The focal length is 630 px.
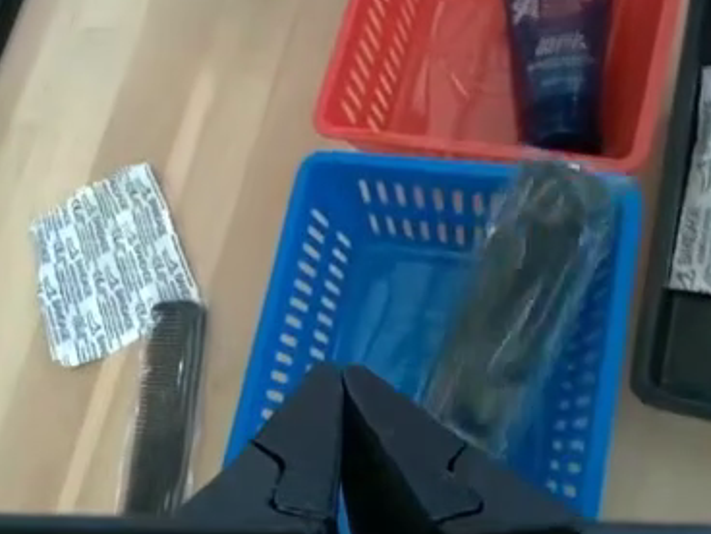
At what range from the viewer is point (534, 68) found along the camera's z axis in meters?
0.266

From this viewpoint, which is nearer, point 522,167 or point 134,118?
point 522,167

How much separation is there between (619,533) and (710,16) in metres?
0.254

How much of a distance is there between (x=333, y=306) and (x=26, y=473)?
17.4cm

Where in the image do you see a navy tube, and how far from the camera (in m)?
[557, 55], 0.265 m

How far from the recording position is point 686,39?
0.739 ft

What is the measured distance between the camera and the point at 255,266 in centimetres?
29.1

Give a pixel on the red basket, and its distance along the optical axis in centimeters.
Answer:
(387, 45), 27.8 centimeters

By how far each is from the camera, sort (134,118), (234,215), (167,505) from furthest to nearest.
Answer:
(134,118), (234,215), (167,505)

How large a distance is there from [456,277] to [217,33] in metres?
0.190

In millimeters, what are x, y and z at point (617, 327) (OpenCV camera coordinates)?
(76, 18, 196)

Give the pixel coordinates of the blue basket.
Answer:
[317, 277]

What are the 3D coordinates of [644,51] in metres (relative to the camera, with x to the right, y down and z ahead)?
(0.112, -0.084, 0.262)

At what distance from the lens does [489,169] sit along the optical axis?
21.9 cm

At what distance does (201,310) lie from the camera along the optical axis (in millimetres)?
287

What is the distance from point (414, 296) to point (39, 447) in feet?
0.640

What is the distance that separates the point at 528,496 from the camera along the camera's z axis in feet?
0.212

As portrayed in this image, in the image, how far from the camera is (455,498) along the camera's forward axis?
0.207ft

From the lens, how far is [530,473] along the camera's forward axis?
236 millimetres

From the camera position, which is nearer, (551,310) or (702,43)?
(551,310)
